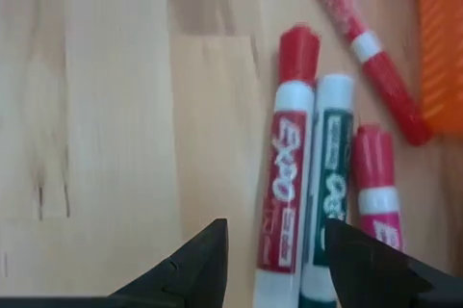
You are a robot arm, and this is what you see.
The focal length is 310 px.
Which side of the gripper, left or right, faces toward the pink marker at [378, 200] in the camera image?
right
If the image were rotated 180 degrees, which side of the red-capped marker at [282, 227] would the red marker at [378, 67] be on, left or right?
left
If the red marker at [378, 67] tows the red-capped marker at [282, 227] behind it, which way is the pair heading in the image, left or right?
right
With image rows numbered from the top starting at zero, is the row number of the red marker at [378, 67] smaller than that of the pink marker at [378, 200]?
yes
